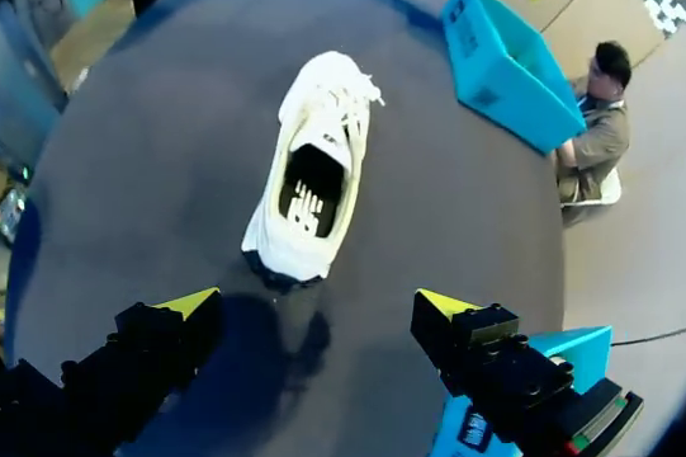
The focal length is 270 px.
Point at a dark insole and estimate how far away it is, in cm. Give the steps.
Pixel: (310, 169)
Edges: (285, 183), (340, 197)
Size in pixels = √((340 − 285)² + (197 − 183)²) = 57 px
Real size ≈ 4.8 cm
Depth = focal length × real size / size in pixels = 270 × 4.8 / 57 = 22.7 cm
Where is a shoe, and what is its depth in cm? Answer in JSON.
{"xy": [304, 245], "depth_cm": 18.7}
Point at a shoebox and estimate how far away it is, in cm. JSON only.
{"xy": [507, 74], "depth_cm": 32.7}
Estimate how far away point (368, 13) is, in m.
0.46
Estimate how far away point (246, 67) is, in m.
0.35
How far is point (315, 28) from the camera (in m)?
0.41
